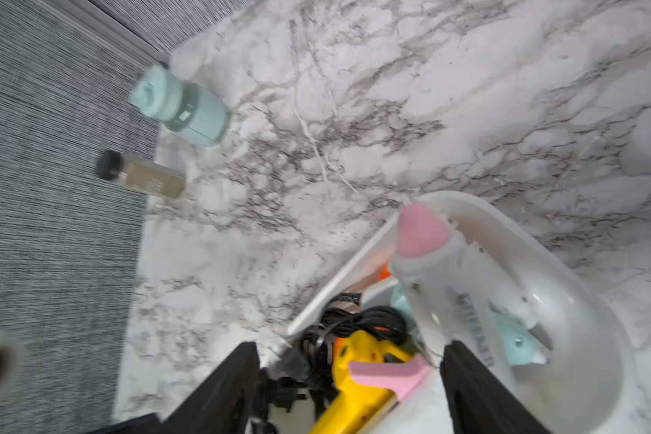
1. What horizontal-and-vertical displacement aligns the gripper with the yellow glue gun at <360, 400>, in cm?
Right by 0.5 centimeters; down by 7.3 centimeters.
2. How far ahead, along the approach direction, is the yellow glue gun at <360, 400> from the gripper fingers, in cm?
~2.7 centimeters.
